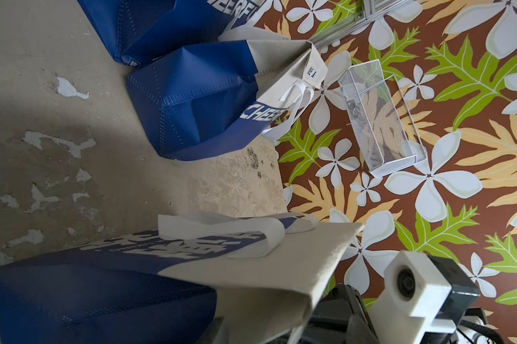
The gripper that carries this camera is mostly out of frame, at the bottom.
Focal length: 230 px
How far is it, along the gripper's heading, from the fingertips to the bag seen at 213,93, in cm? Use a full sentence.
The remaining forward travel before the fingers are even with the bag seen at 213,93 is 28.4 cm.
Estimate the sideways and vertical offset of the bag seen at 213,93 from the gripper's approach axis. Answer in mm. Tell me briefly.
Go 105 mm left and 65 mm up.
